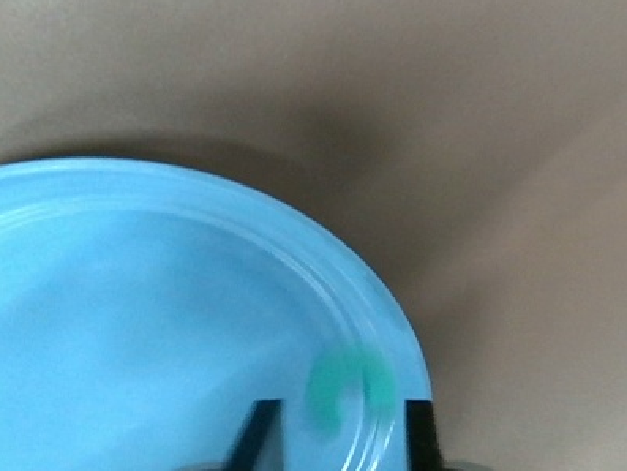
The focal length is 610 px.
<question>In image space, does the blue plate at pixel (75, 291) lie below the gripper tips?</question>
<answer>No.</answer>
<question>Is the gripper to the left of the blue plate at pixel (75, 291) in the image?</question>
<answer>No</answer>
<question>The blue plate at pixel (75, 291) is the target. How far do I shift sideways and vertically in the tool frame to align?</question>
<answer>3.2in to the left, 1.3in up.</answer>
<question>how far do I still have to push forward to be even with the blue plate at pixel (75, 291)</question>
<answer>Approx. 0.9in.</answer>
